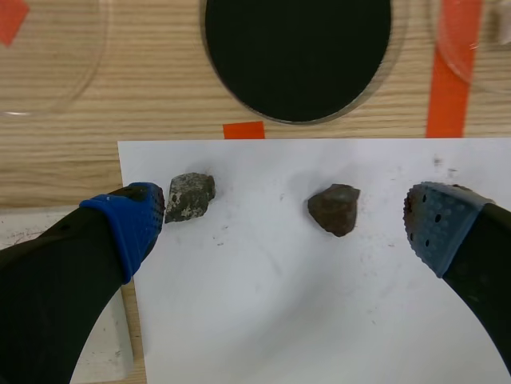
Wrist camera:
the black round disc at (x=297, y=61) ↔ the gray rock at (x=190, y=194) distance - 3.1 inches
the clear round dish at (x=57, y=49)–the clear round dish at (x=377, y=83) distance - 5.9 inches
